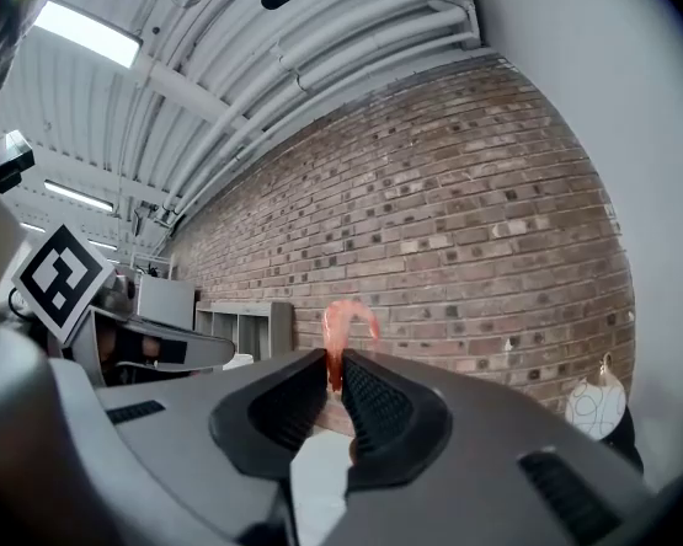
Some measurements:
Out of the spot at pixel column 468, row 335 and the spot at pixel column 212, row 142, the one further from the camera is the spot at pixel column 212, row 142.
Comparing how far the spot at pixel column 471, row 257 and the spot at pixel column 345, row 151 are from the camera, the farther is the spot at pixel column 345, row 151.
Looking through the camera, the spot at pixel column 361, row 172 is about 797 mm away.
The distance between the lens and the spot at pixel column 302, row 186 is 990 mm.
